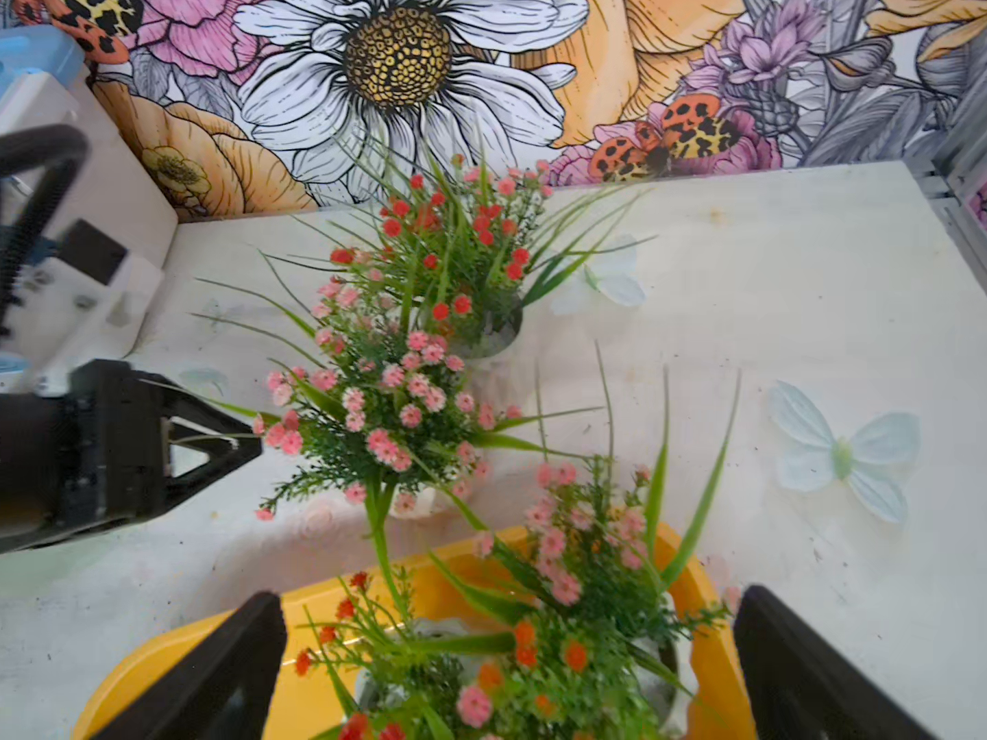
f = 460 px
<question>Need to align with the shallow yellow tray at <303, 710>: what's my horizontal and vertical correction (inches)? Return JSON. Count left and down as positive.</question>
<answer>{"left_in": 5.2, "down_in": 9.4}</answer>
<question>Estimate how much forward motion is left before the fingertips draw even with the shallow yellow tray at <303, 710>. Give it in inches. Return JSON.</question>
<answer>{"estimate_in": 4.1}</answer>
